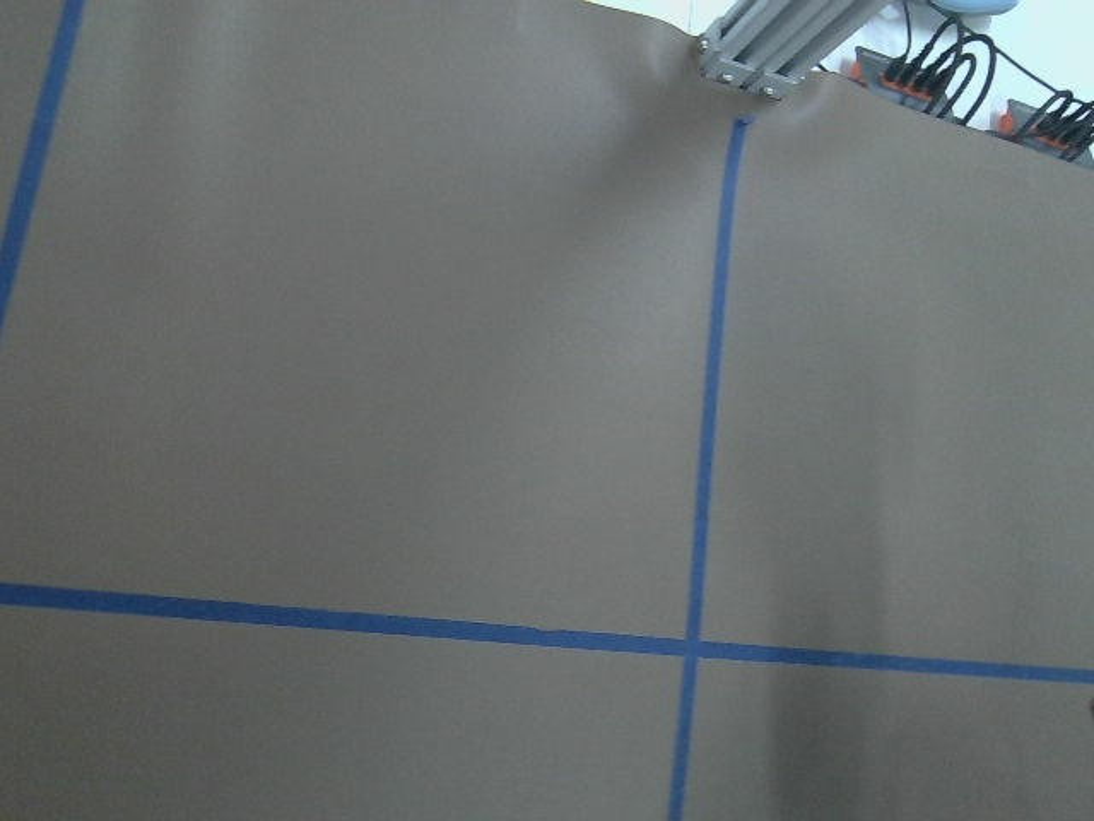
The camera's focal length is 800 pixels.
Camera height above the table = 44.4 centimeters
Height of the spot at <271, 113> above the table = 0.0 centimeters
